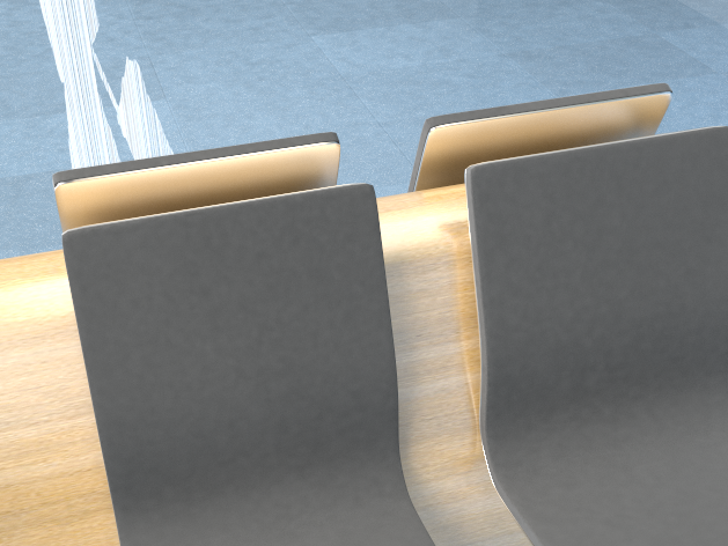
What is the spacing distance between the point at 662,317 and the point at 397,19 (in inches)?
132

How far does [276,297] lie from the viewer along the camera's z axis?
5.31ft

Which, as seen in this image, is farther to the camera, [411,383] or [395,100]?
[395,100]

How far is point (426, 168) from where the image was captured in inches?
75.3

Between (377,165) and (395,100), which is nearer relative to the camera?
(377,165)

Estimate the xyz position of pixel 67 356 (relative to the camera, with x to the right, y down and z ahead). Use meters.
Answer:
(-0.47, 0.13, 1.61)

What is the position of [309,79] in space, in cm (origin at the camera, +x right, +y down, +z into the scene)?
(-23, -81, 431)

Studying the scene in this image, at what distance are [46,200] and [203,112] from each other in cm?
83

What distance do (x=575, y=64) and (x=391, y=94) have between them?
840mm

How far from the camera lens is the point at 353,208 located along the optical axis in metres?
1.63

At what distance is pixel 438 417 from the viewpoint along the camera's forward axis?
71.6 inches

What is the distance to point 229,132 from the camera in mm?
3884

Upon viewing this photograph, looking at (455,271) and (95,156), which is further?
(95,156)

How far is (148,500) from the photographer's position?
1.65 metres

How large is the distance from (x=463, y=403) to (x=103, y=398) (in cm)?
64

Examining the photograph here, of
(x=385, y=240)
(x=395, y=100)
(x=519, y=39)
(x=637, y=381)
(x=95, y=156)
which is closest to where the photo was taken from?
(x=385, y=240)

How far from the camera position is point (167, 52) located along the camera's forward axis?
4581 millimetres

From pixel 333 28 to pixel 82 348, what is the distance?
3.51 metres

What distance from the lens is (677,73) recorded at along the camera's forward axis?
4321 mm

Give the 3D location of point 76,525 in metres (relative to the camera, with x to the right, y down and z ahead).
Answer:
(-0.47, 0.42, 1.67)

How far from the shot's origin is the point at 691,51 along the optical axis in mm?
4524

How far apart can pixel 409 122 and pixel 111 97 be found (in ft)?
4.90

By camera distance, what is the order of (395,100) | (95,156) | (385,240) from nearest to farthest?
1. (385,240)
2. (95,156)
3. (395,100)
